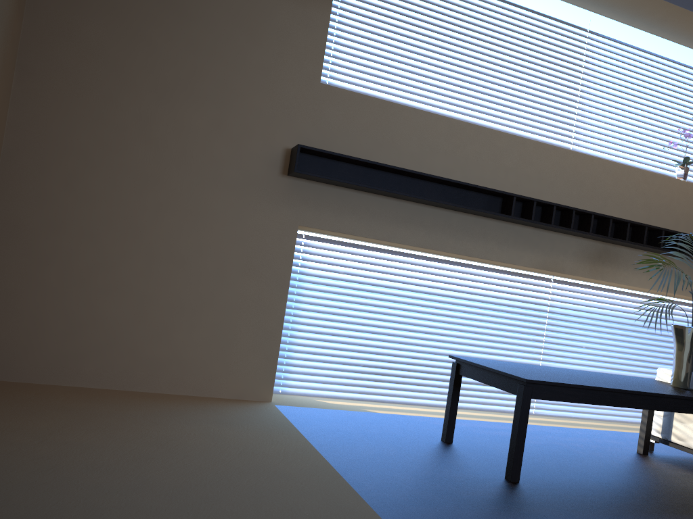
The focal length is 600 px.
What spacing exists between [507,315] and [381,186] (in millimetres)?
1920

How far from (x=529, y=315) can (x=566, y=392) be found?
235 centimetres

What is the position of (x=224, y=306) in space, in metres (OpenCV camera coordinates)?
(-0.92, 0.24, 4.53)

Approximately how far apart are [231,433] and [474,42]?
414cm

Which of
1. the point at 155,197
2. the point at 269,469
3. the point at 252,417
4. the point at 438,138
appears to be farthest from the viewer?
the point at 438,138

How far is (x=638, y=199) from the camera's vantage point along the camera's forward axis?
583 centimetres

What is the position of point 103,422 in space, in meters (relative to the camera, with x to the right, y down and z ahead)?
(-1.39, 0.84, 3.43)

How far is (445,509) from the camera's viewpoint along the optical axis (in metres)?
2.84

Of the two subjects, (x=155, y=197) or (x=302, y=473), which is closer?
(x=302, y=473)

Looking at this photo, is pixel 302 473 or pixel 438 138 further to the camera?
pixel 438 138

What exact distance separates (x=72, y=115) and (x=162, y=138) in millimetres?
605

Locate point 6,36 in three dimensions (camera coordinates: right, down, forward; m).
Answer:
(-2.08, -1.47, 3.67)

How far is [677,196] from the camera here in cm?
599

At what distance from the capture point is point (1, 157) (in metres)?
4.00

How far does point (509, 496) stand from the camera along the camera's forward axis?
10.4 feet

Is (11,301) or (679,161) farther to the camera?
(679,161)

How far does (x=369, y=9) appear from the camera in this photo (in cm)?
522

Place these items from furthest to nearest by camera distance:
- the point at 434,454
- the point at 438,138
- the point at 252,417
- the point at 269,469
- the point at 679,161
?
the point at 679,161
the point at 438,138
the point at 252,417
the point at 434,454
the point at 269,469

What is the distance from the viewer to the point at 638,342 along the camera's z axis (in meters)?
6.33

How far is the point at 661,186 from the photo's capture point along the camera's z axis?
592 centimetres

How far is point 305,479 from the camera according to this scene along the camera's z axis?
296 centimetres

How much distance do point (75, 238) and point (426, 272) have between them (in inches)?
115

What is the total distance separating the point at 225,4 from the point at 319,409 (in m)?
3.15
